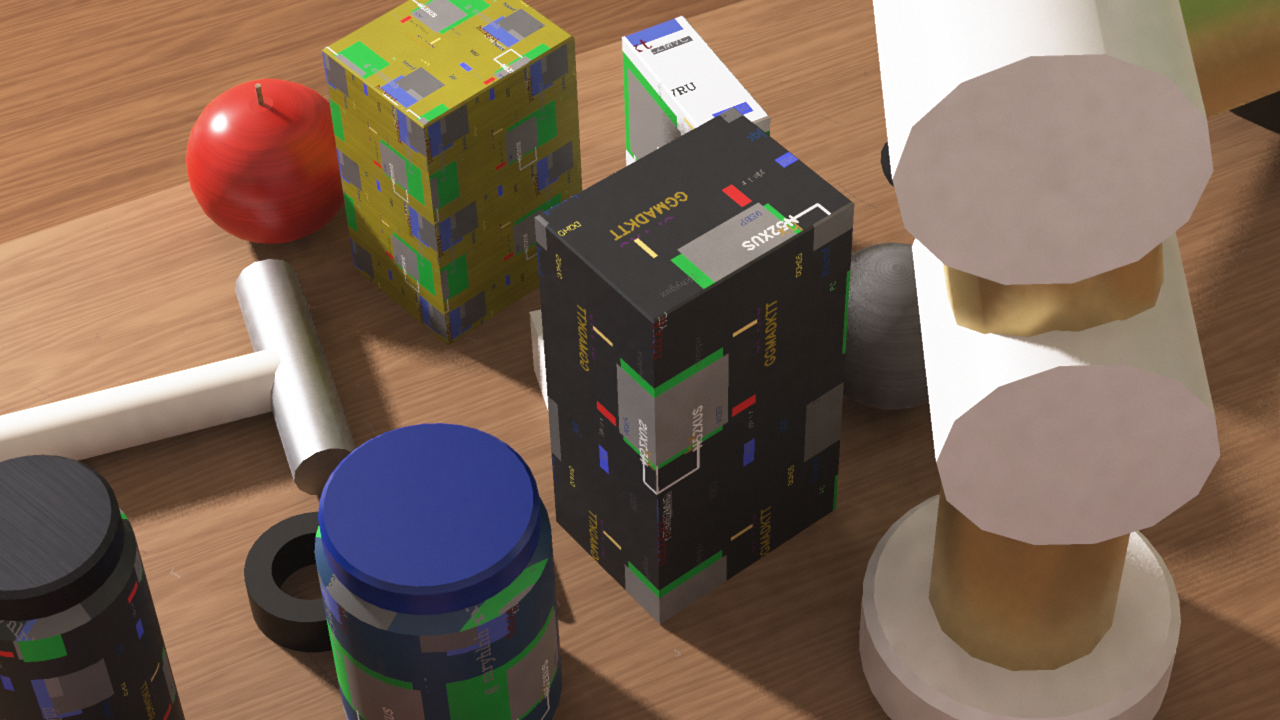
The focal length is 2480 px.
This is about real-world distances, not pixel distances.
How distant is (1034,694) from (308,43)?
1612mm

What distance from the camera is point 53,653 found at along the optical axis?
0.781 metres

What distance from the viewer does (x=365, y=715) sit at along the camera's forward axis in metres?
0.874

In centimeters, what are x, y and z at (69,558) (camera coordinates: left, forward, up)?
(17.7, 77.0, -6.2)

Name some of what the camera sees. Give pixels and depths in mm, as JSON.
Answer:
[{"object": "box", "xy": [453, 151], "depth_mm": 964}]

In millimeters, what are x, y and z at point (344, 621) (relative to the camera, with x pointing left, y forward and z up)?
(100, 836, -88)

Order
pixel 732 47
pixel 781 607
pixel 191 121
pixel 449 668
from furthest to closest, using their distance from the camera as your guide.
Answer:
1. pixel 191 121
2. pixel 732 47
3. pixel 781 607
4. pixel 449 668

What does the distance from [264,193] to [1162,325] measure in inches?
16.67

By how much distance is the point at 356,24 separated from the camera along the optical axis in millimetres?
2375

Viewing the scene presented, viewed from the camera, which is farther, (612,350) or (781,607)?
(781,607)

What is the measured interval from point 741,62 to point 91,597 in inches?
18.98

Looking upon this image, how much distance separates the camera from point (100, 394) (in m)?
0.987

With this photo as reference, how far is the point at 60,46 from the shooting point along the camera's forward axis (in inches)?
92.98

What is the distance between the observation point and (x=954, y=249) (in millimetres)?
700

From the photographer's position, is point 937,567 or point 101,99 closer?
point 937,567

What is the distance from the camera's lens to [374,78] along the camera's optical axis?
96.3 centimetres

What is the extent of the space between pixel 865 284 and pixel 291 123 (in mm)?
253

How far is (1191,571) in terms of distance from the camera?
94.7 cm
